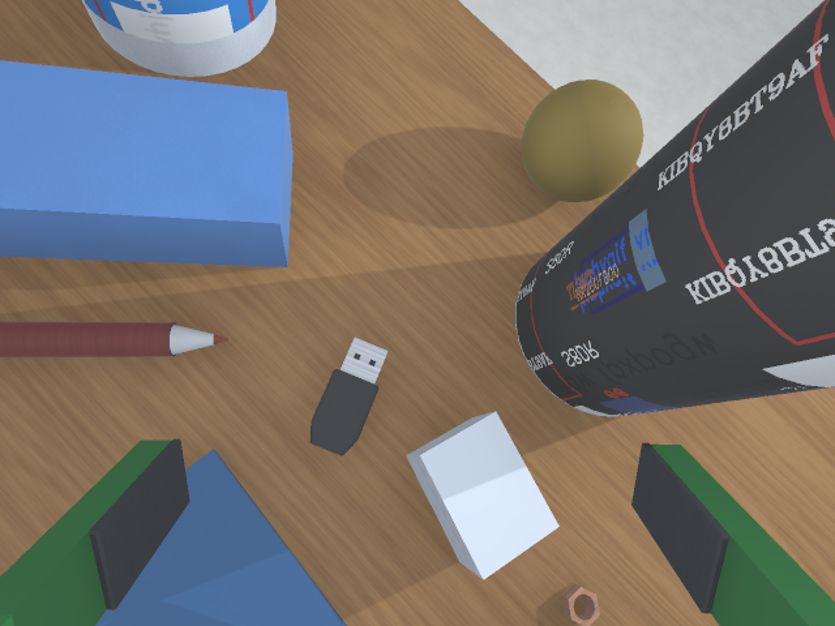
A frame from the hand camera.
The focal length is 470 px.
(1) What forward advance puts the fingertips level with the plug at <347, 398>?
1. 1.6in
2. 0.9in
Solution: 1.
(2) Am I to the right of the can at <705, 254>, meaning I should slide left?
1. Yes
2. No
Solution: 2.
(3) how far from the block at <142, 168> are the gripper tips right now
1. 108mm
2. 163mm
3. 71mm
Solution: 1.
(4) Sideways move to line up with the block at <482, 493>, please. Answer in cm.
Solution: right by 1.9cm
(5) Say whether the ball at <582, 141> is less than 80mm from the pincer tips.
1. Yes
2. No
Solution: 2.
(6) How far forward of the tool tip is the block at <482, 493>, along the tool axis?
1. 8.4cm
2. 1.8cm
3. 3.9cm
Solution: 2.
